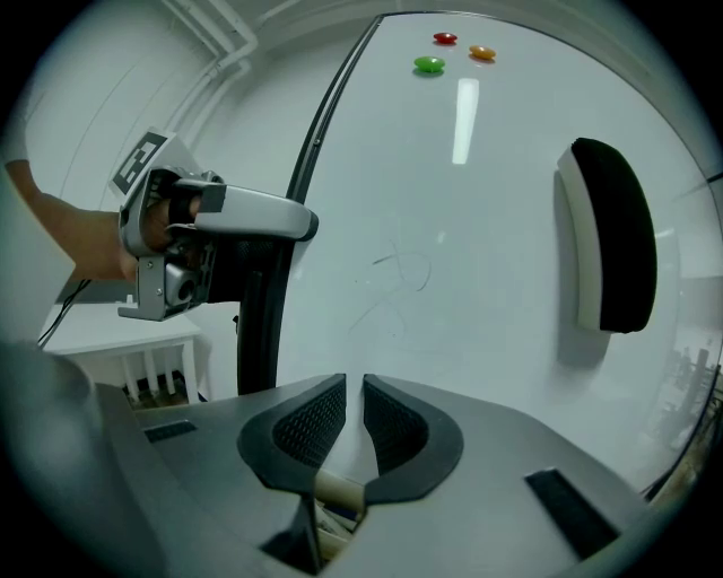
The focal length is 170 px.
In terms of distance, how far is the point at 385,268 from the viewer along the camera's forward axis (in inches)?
4.42

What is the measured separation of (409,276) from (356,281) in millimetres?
36

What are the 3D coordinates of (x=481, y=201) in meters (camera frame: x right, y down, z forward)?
(0.090, -0.065, 0.103)

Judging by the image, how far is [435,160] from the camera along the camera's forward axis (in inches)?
4.37

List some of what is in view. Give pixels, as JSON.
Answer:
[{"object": "red magnet", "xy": [446, 40]}, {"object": "orange magnet", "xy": [482, 53]}]

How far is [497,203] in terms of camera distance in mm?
101

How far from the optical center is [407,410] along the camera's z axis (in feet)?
0.215

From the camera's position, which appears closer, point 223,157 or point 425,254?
point 425,254

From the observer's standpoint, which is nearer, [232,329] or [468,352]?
[468,352]

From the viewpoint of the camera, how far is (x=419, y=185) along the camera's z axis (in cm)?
11.2

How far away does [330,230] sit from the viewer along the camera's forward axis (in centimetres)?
12.1

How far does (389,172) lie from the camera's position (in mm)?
116

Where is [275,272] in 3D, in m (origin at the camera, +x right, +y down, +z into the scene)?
(-0.066, -0.013, 0.123)

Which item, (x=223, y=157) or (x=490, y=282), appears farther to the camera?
(x=223, y=157)

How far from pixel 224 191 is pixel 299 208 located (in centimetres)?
4.5

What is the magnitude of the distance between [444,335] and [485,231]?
79 millimetres

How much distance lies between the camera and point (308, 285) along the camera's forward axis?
4.76 inches

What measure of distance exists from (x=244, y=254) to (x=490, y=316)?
0.189m
